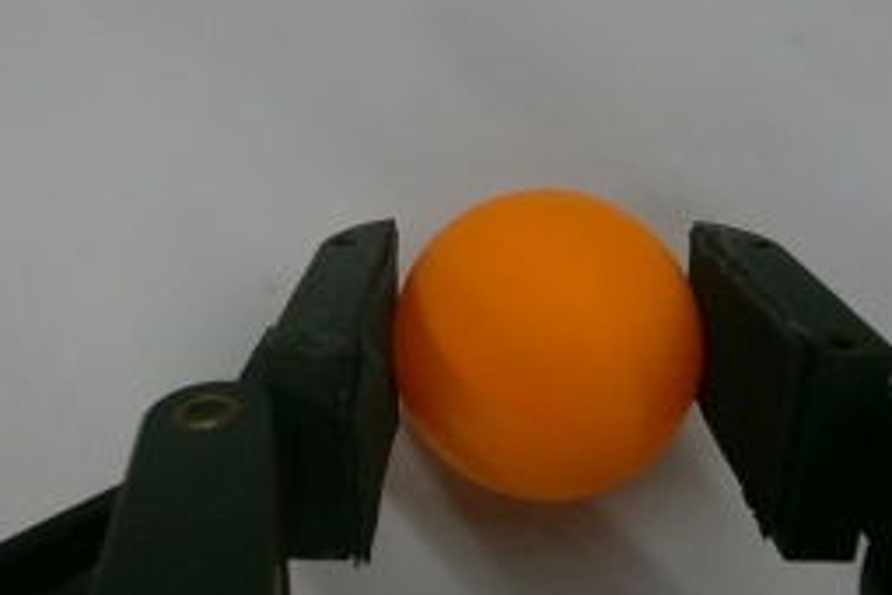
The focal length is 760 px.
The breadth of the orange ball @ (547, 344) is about 3cm.
